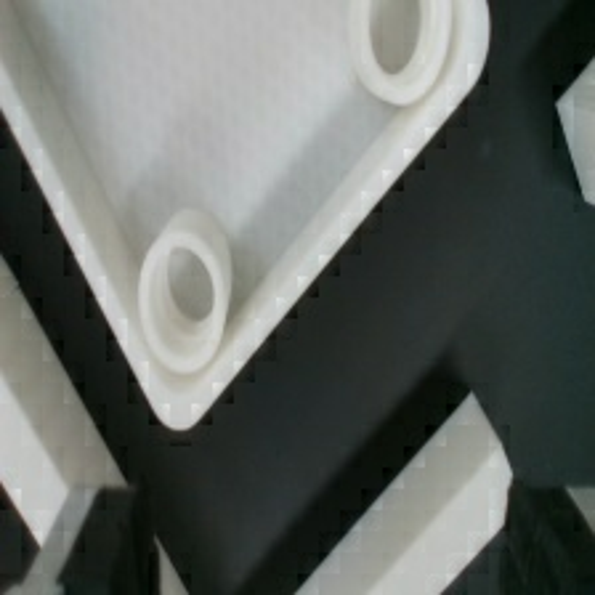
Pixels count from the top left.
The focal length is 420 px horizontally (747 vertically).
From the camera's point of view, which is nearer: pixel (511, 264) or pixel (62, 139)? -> pixel (62, 139)
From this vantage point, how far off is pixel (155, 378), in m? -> 0.164
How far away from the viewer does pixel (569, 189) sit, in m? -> 0.193
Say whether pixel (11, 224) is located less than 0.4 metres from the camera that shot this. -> Yes
